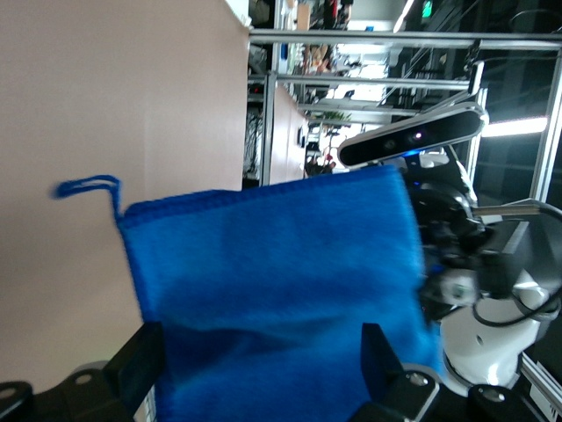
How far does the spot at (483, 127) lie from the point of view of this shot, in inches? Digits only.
9.0
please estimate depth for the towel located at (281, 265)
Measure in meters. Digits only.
0.163
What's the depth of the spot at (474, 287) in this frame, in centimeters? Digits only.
22.7
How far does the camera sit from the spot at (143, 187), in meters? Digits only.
0.687
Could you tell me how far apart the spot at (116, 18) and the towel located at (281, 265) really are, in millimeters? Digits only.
596
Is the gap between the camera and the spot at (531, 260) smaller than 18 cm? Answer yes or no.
no
